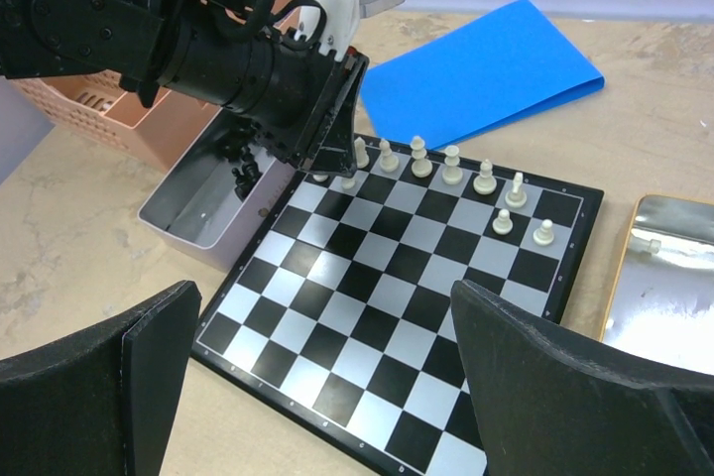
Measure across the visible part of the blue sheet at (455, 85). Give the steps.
Real size: about 22.2 cm
Endpoints: (372, 119), (568, 41)
Apparent size = sqrt((568 - 372)^2 + (119 - 41)^2) = 211 px
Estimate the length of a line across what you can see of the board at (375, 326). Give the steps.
Real size: about 24.5 cm
Endpoints: (322, 437), (446, 184)
Apparent size = sqrt((446 - 322)^2 + (437 - 184)^2) = 282 px
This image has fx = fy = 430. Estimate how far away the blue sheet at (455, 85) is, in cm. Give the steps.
Depth = focal length * real size / apparent size = 430 * 22.2 / 211 = 45.2 cm
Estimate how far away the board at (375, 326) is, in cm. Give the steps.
Depth = focal length * real size / apparent size = 430 * 24.5 / 282 = 37.4 cm
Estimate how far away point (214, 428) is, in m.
0.36
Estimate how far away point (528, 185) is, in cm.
38.1
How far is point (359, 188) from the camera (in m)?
0.43
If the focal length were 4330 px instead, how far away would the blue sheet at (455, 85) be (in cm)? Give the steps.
Depth = focal length * real size / apparent size = 4330 * 22.2 / 211 = 455.6 cm
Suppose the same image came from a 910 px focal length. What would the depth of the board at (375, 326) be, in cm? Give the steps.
Depth = focal length * real size / apparent size = 910 * 24.5 / 282 = 79.1 cm
